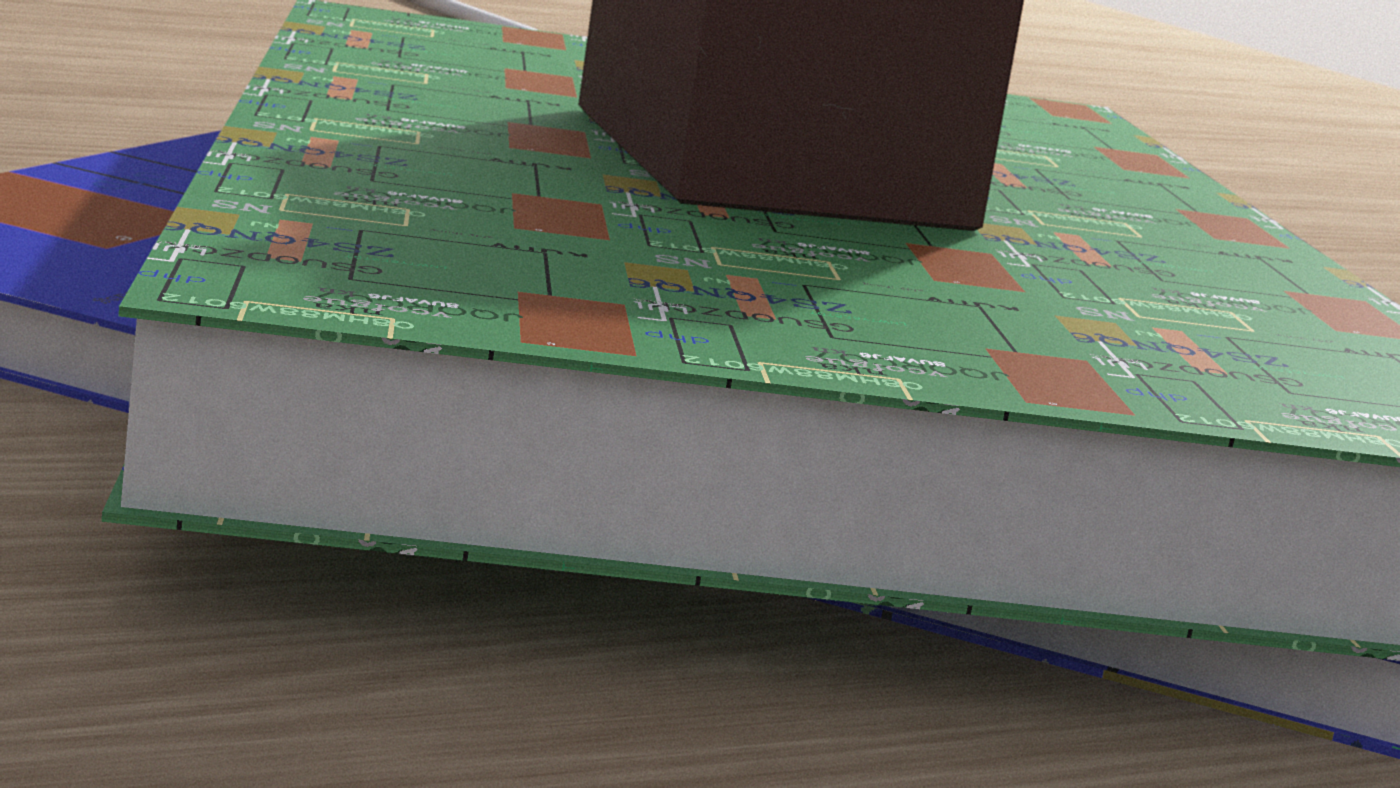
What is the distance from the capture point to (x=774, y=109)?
0.310m

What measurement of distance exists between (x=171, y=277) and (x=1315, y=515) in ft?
0.389

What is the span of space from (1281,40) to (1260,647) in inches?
105.78

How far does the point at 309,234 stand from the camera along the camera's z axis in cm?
26.5

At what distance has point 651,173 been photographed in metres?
0.324

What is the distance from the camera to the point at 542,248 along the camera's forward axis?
0.275 meters

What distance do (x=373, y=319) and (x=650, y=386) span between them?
0.092 ft

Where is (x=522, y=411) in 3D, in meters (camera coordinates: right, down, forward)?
(-0.017, 0.002, 0.234)

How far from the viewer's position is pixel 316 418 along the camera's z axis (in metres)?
0.232

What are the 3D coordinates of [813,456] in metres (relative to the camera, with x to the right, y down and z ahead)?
(0.011, 0.006, 0.238)

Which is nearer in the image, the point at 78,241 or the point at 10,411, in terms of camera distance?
the point at 10,411

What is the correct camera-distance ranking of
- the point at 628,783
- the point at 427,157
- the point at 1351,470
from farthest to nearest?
the point at 427,157
the point at 1351,470
the point at 628,783

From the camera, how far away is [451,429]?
0.767 ft

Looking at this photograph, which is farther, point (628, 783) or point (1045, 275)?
point (1045, 275)

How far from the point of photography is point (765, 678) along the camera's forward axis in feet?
0.813

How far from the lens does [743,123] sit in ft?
1.016

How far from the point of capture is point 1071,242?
0.326 m

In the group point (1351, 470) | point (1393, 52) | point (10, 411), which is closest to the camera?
point (1351, 470)

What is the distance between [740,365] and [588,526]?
2.2 cm

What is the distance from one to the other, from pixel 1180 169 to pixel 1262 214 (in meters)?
0.034

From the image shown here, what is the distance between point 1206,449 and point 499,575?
0.258ft

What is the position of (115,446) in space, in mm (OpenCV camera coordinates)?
(-71, 6, 288)

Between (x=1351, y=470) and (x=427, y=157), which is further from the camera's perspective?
(x=427, y=157)
